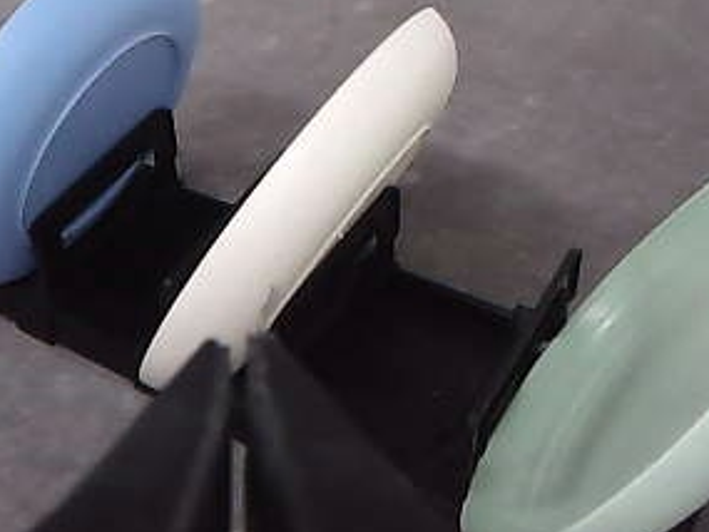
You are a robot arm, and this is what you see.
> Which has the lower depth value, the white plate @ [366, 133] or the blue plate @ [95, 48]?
Going with the white plate.
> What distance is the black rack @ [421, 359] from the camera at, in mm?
Its depth is about 526 millimeters.
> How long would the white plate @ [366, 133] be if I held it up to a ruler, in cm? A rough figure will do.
That's around 18 centimeters.
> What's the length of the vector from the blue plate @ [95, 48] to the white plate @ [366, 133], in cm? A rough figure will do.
Close to 14 centimeters.
